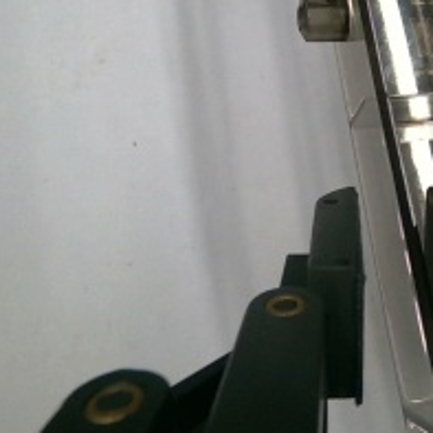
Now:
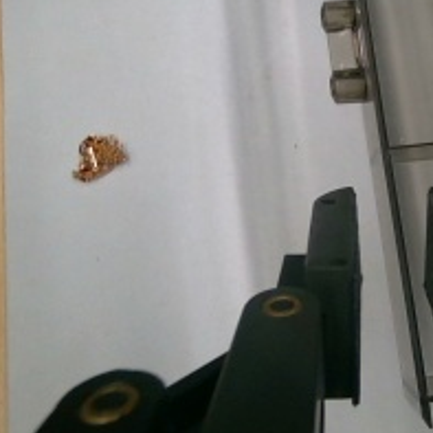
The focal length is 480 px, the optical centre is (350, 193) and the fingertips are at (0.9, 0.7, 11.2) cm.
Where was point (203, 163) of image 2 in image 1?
[10, 168]
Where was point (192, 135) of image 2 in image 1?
out of view
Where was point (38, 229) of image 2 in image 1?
out of view
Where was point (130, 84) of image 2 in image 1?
out of view
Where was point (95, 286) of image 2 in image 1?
out of view
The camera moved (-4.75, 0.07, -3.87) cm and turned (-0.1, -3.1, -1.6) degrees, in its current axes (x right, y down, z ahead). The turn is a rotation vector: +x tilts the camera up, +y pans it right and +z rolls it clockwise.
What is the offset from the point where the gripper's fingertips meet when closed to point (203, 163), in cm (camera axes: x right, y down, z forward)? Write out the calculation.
Same point in image 1: (10, 168)
Lens distortion: small
Without the rotation = (10, 168) rotated by (0.1, 3.1, 1.6) degrees = (48, 159)
Shift in x = 48 - 203 = -155 px
Pixels from centre = 48 - 350 = -302 px
Depth = (focal length * move right - pixels from centre * move ahead) / shift = (480 * (-4.75) - (-302) * (-3.87)) / (-155) = (-2280 - 1168.74) / (-155) = -3448.74 / (-155) = 22.2 cm
Right of the camera = (x - centre x) * depth / focal length = (203 - 350) * 22.2 / 480 = -6.8 cm
Down from the camera = (y - centre y) * depth / focal length = (163 - 193) * 22.2 / 480 = -1.4 cm
Offset = (right, down, depth) - fingertips = (-6.8, -1.4, 22.2) - (0.9, 0.7, 11.2) = (-7.7, -2.1, 11.0) cm
Would closing now pinch that exact spot? no
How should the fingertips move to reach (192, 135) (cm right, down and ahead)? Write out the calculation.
Same point in image 1: out of view, so can't triangulate
Depth ≈ 22.2 cm
Right of the camera = (x - centre x) * depth / focal length = (192 - 350) * 22.2 / 480 = -7.3 cm
Down from the camera = (y - centre y) * depth / focal length = (135 - 193) * 22.2 / 480 = -2.7 cm
Offset = (right, down, depth) - fingertips = (-7.3, -2.7, 22.2) - (0.9, 0.7, 11.2) = (-8.2, -3.4, 11.0) cm
Would closing now pinch that exact spot? no
